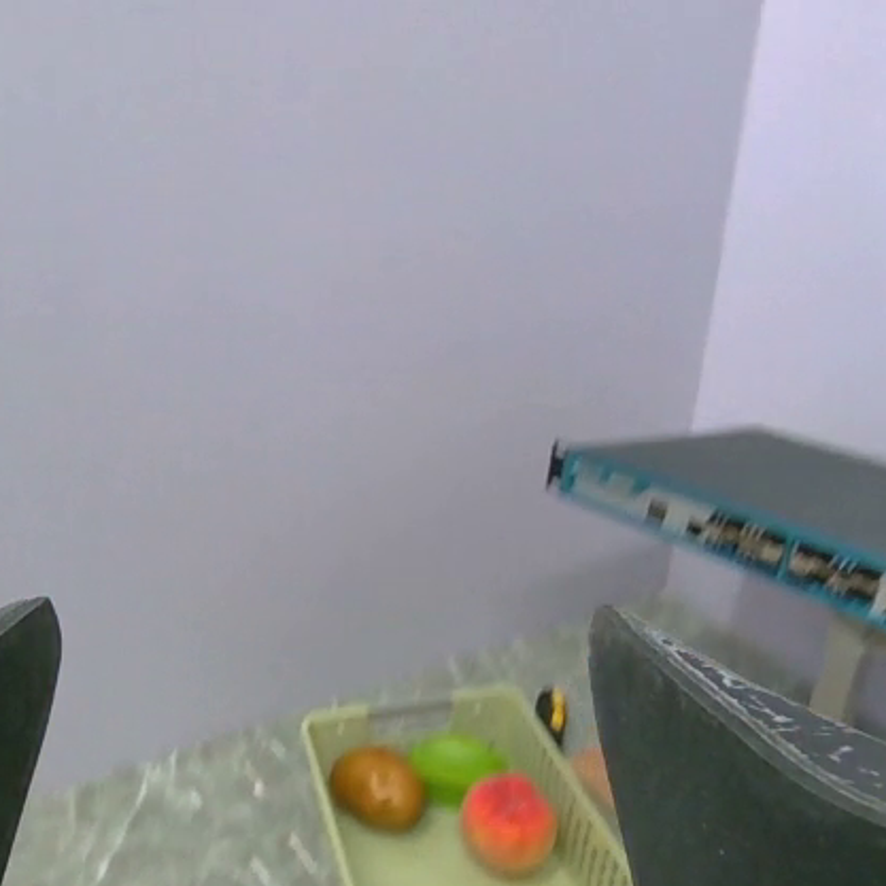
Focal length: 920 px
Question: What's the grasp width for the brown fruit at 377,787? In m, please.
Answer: 0.087 meters.

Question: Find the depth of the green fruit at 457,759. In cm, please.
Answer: 82.7 centimeters.

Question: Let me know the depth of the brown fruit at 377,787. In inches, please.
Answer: 31.2 inches.

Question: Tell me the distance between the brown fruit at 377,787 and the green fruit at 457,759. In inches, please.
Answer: 3.2 inches.

